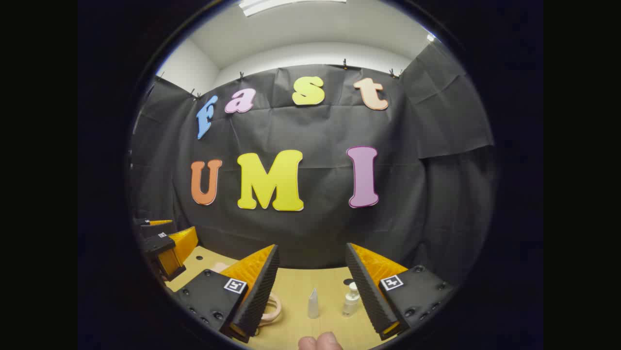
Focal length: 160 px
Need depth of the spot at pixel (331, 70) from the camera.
79.2 cm.
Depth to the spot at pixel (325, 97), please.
78.3 cm.
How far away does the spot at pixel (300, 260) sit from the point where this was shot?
72.4 cm.
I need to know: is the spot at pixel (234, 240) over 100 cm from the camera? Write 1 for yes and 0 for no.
0
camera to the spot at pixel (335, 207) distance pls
72.0 cm.
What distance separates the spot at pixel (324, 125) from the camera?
76.7 cm.
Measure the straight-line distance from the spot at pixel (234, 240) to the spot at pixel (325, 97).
109.5 cm.
